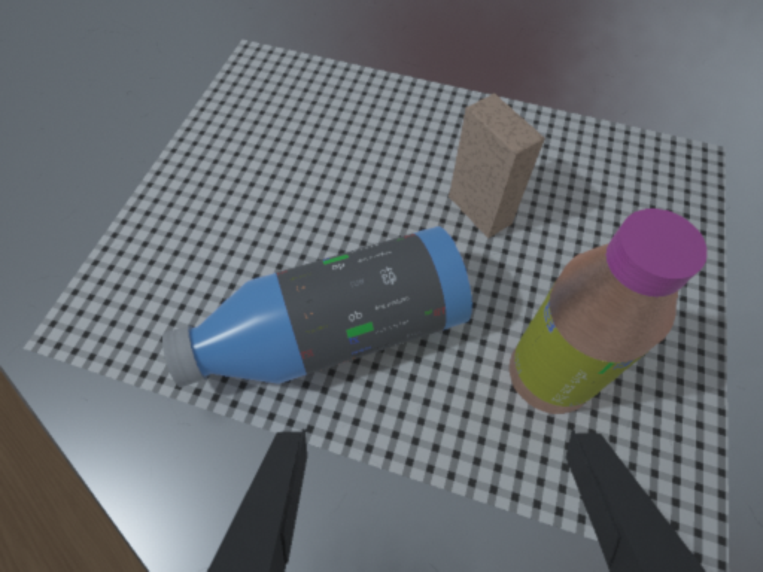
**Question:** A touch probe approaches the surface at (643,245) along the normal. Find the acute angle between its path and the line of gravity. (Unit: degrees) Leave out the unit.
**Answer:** 0

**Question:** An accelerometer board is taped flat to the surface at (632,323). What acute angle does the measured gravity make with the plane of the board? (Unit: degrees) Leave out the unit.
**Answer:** 23

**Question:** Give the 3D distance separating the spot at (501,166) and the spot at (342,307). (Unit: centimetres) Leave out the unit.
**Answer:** 12

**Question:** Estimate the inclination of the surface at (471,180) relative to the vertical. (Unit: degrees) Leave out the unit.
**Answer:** 0

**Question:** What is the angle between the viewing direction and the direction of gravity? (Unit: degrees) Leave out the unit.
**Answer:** 29

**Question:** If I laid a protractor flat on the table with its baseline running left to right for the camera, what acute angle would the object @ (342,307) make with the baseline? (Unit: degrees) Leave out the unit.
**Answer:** 20

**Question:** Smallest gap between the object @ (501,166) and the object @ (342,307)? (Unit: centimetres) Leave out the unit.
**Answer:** 4

